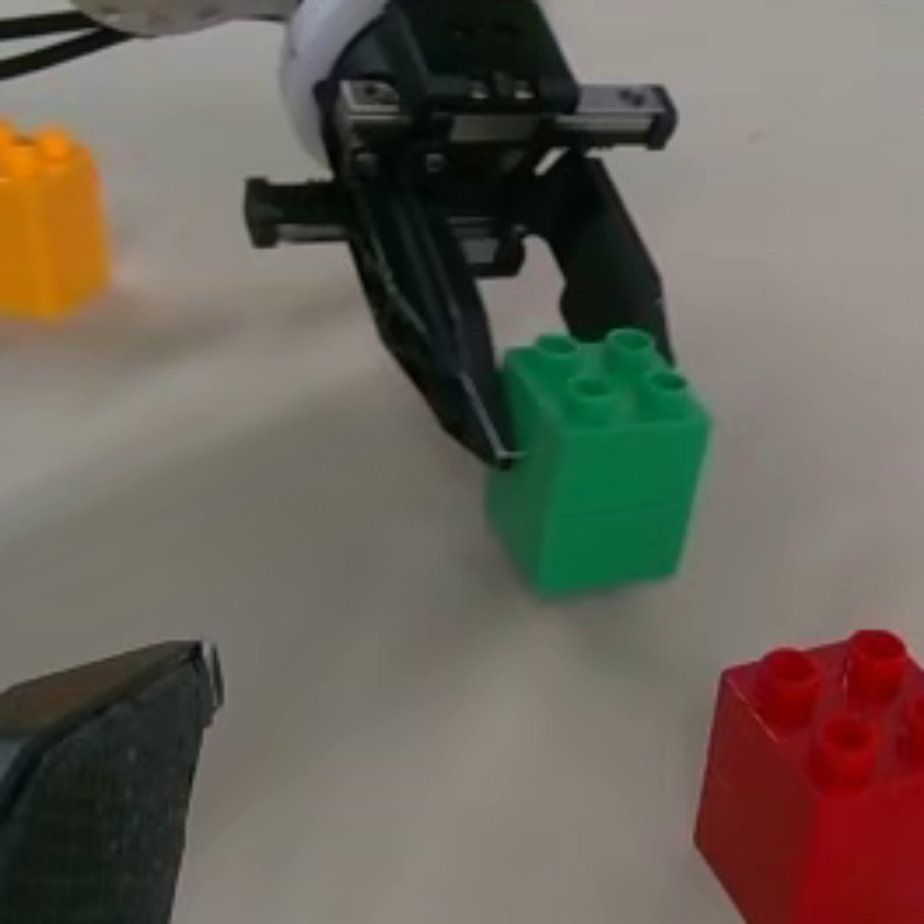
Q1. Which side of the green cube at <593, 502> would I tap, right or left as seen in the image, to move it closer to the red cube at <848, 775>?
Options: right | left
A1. left

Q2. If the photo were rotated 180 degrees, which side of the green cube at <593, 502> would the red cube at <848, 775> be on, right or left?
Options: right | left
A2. left

